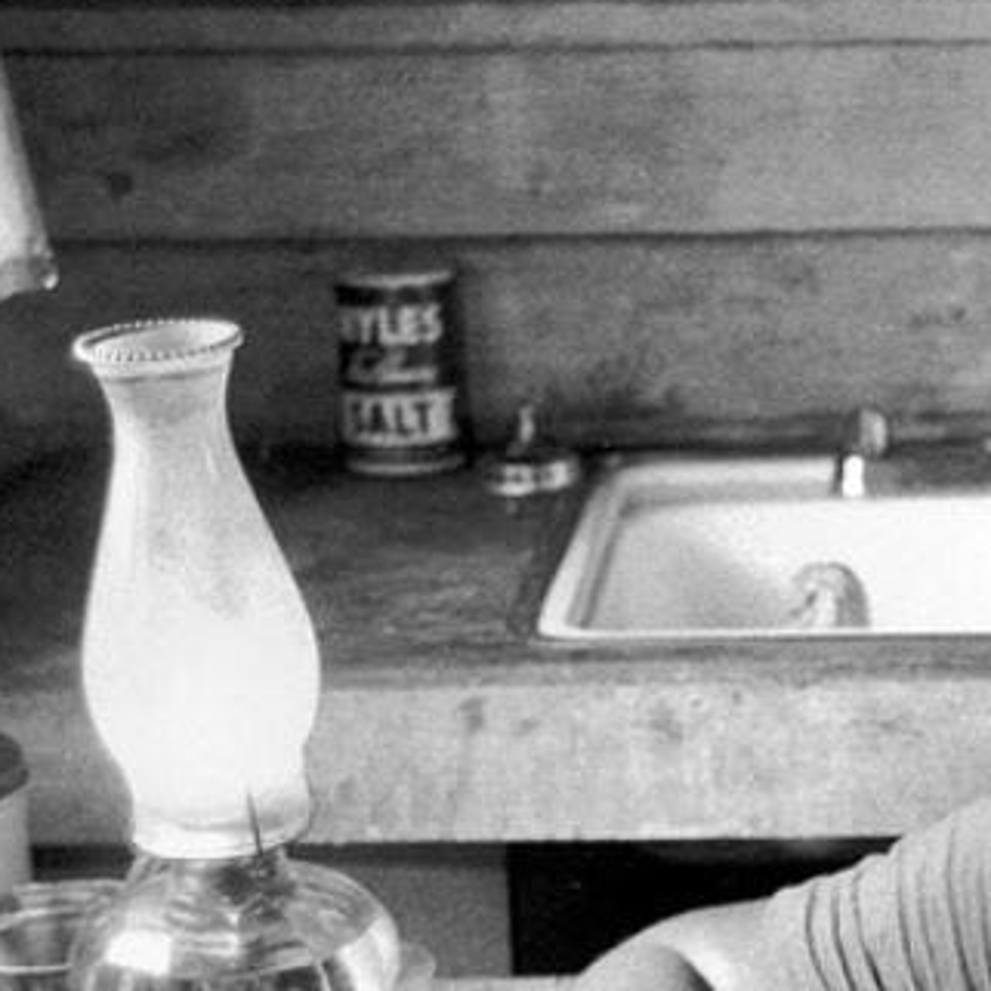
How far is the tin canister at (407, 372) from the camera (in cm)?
252.3
